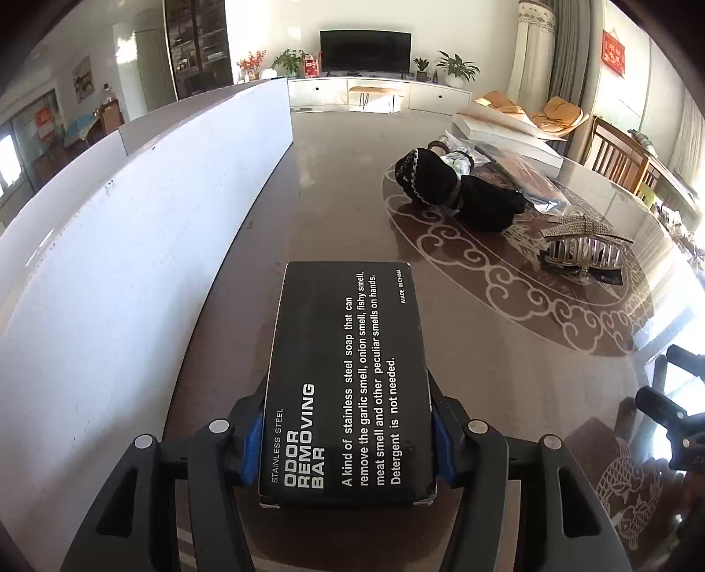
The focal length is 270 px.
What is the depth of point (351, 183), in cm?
24.6
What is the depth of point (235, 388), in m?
0.13
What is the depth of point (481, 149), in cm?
30.6
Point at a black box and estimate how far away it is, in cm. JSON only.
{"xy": [346, 438], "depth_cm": 8.1}
